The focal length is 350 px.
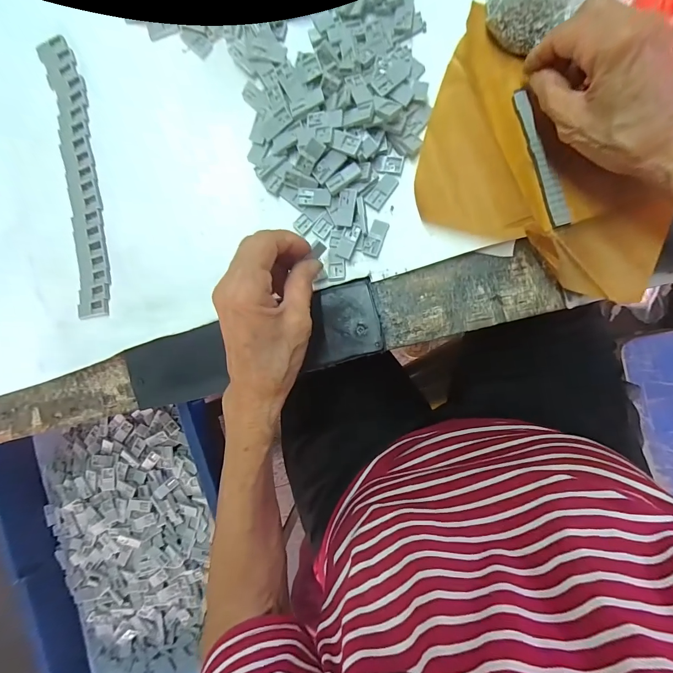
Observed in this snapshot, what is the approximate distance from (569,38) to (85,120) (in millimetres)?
379

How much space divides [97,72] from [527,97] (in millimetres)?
365

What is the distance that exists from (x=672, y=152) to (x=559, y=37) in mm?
101

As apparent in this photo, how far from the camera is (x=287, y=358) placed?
220 mm

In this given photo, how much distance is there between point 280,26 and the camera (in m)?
0.292

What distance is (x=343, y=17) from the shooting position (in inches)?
11.09

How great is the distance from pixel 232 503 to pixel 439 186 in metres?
0.271

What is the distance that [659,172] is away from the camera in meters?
0.205

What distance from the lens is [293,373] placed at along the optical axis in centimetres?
23.3

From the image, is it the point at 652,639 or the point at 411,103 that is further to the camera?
the point at 411,103

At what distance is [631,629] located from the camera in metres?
0.153

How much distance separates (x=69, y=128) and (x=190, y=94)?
0.112 m

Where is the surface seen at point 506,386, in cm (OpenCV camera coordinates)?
(16.8, 4.9, 34.7)

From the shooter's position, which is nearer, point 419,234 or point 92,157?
point 419,234

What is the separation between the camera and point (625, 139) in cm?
20.6

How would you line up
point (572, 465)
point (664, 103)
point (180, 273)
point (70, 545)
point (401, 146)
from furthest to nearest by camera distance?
point (70, 545)
point (180, 273)
point (401, 146)
point (572, 465)
point (664, 103)

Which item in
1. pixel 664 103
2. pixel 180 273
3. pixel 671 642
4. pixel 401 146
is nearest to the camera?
pixel 671 642

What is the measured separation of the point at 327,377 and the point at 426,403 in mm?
156

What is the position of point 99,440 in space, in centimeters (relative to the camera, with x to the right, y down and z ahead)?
(-32.1, 14.1, 47.8)

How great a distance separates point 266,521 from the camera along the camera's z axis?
0.859 ft

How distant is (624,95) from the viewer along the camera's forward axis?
0.651 ft

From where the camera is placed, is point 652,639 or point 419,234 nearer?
point 652,639

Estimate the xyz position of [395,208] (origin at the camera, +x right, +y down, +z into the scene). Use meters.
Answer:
(0.047, -0.102, 0.279)
